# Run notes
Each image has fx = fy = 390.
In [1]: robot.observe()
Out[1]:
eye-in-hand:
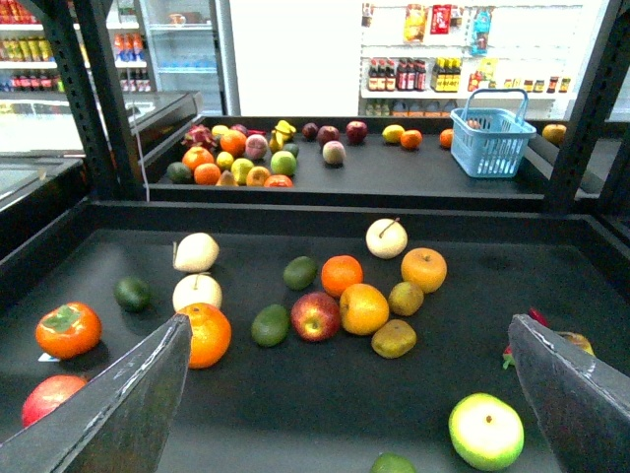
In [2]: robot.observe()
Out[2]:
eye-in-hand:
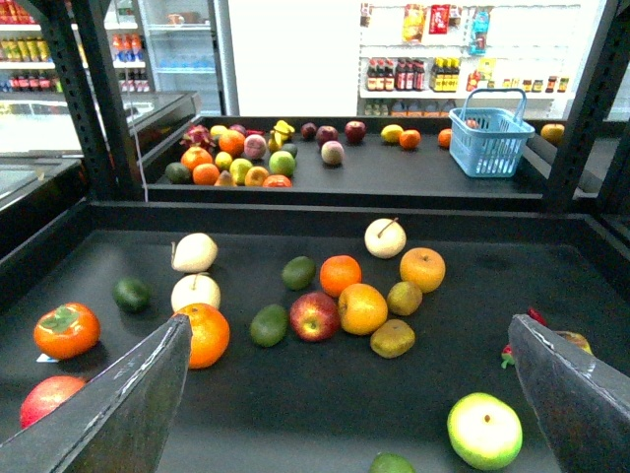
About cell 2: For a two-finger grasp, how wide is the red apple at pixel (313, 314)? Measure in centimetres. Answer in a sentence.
The true width of the red apple at pixel (313, 314) is 7.9 centimeters.
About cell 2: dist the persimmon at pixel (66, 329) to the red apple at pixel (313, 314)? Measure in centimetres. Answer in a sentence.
In the real scene, the persimmon at pixel (66, 329) and the red apple at pixel (313, 314) are separated by 38.0 centimeters, point to point.
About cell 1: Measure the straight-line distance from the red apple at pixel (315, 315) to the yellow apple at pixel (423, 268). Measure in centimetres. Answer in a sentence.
Measured in 3D, the distance from the red apple at pixel (315, 315) to the yellow apple at pixel (423, 268) is 25.0 centimeters.
